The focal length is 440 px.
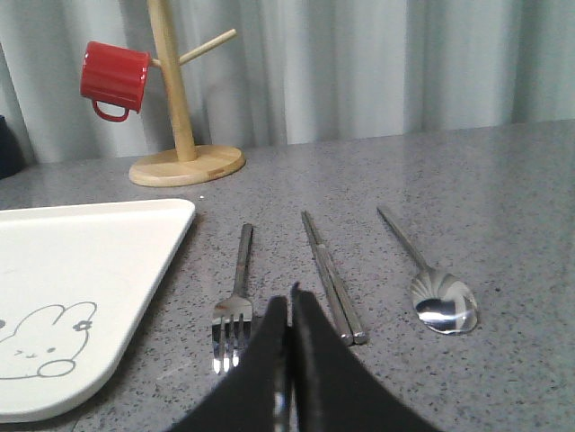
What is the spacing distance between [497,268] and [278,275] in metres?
0.152

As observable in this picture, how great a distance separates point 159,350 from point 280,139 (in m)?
0.455

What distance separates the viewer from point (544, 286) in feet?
0.933

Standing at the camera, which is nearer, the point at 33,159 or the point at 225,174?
the point at 225,174

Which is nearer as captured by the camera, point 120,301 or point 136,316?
point 136,316

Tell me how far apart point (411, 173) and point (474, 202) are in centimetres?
9.9

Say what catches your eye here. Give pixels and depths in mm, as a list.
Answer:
- slim silver metal fork [235,301]: 276 mm
- silver spoon [431,288]: 282 mm

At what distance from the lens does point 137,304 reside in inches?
10.84

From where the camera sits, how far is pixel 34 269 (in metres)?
0.360

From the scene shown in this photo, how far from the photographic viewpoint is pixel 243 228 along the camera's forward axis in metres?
0.397

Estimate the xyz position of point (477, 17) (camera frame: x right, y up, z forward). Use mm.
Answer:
(257, 250, 595)

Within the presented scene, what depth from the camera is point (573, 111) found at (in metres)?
0.645

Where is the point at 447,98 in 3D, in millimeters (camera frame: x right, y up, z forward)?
(236, 154, 643)

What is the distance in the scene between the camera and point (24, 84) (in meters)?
0.644

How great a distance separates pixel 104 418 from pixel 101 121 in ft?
1.783

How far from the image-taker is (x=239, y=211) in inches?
17.35

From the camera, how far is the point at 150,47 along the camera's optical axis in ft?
2.062

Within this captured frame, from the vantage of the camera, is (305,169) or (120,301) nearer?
(120,301)
